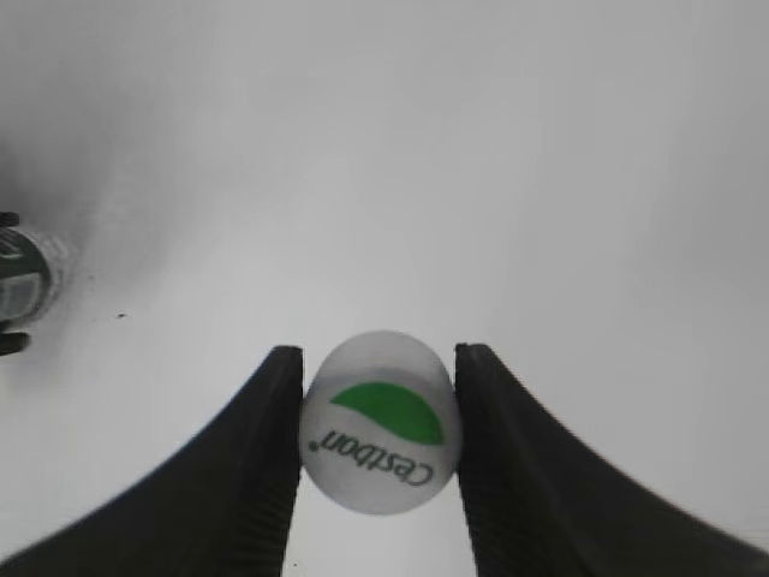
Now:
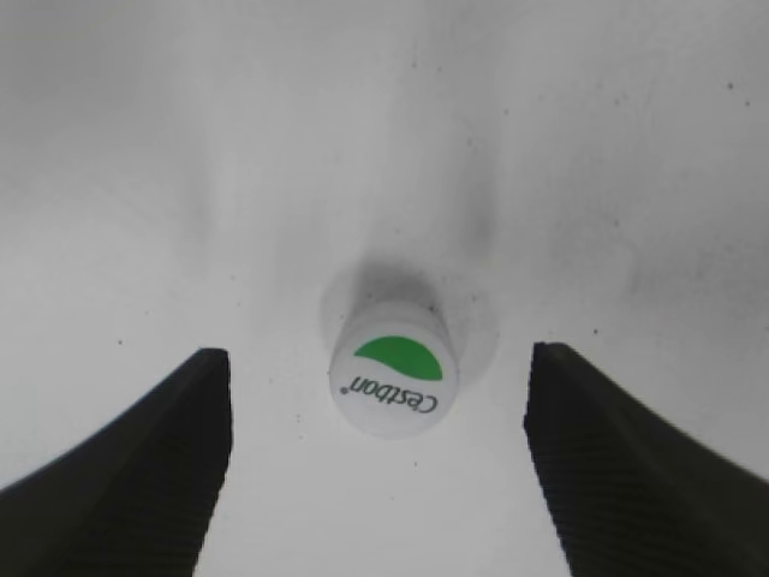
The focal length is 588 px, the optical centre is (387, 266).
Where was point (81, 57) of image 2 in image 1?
[278, 179]
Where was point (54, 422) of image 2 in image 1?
[242, 342]
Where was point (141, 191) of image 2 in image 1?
[296, 234]
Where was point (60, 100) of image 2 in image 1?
[267, 196]
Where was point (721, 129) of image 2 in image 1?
[531, 211]
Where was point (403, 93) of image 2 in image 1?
[408, 195]
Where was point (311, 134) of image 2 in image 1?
[370, 211]
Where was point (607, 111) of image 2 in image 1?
[487, 204]
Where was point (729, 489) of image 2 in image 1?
on the gripper
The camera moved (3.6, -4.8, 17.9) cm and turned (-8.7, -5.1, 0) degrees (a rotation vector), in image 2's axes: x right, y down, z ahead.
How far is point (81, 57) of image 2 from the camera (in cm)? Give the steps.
Same point in image 1: (278, 179)
Lens distortion: small
Without the rotation = (278, 179) rotated by (8.7, 5.1, 0) degrees = (329, 87)
Parallax in x = 329 - 81 = 248 px
Pixels from centre = 329 - 387 = -58 px
Depth = (focal length * move right - pixels from centre * move ahead) / parallax = (588 * 3.6 - (-58) * 17.9) / 248 = (2116.8 - (-1038.2)) / 248 = 3155 / 248 = 12.7 cm
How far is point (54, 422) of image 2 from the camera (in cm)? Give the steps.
Same point in image 1: (242, 342)
Lens distortion: small
Without the rotation = (242, 342) rotated by (8.7, 5.1, 0) degrees = (297, 252)
Parallax in x = 297 - 54 = 243 px
Pixels from centre = 297 - 387 = -90 px
Depth = (focal length * move right - pixels from centre * move ahead) / parallax = (588 * 3.6 - (-90) * 17.9) / 243 = (2116.8 - (-1611)) / 243 = 3727.8 / 243 = 15.3 cm
